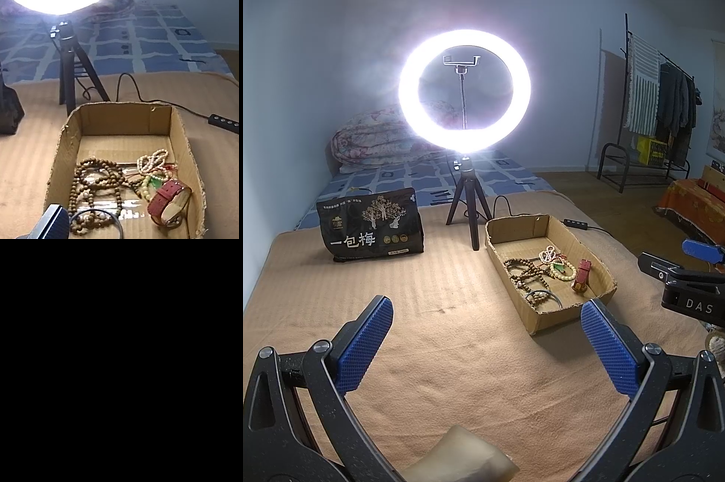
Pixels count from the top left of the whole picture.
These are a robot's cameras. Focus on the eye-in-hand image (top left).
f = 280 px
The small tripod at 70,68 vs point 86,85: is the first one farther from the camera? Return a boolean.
false
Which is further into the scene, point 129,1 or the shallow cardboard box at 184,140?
point 129,1
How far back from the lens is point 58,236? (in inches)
around 4.1 in
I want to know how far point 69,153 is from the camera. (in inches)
around 16.1 in
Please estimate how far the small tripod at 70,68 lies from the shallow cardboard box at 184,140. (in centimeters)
around 23.3 cm
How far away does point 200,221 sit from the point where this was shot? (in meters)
around 0.270 m
